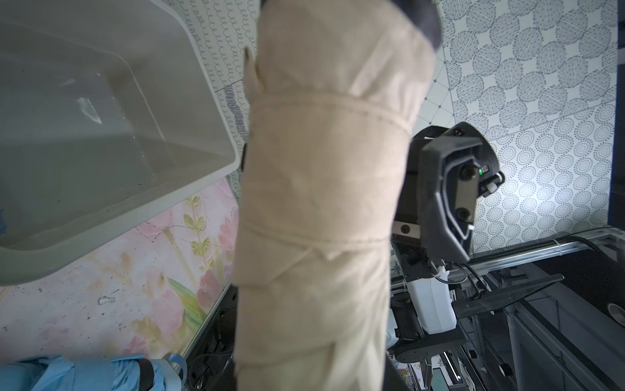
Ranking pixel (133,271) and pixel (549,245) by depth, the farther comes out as pixel (549,245).
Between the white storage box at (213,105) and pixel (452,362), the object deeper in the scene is pixel (452,362).
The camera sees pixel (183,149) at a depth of 13.7 in.
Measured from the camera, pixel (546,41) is 19.2 in away.
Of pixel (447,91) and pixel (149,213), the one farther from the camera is pixel (447,91).
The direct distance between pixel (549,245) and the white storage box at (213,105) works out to 35.3 in.
